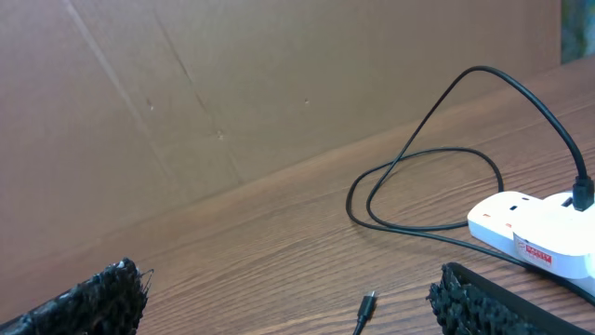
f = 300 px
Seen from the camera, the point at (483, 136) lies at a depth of 46.0 cm.
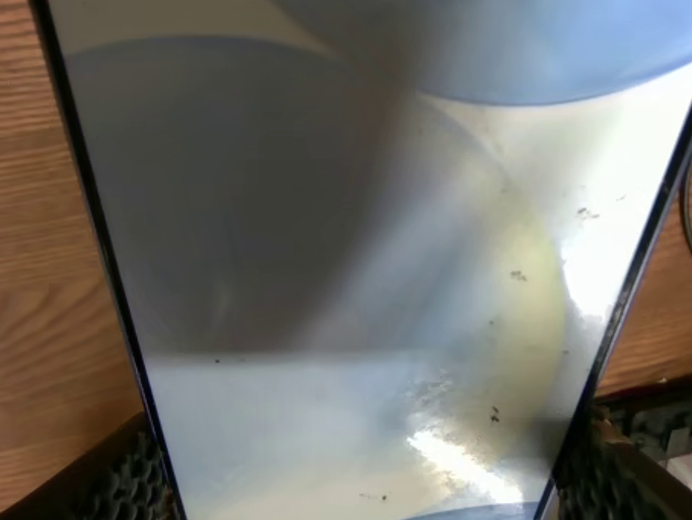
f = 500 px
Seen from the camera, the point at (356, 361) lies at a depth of 7.9 cm.
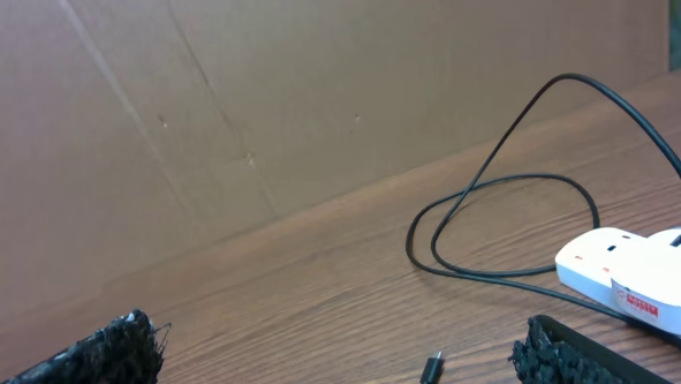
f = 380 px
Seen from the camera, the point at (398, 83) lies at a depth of 58.1 cm.
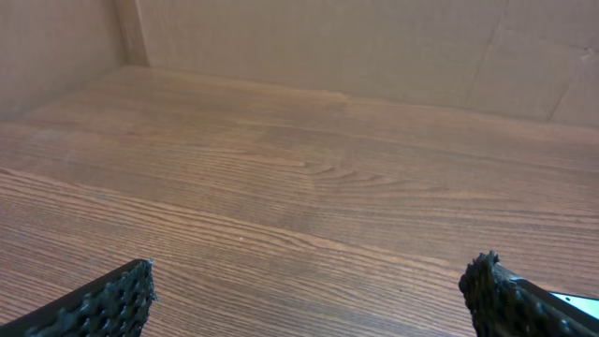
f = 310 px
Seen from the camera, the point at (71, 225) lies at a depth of 30.9 cm.
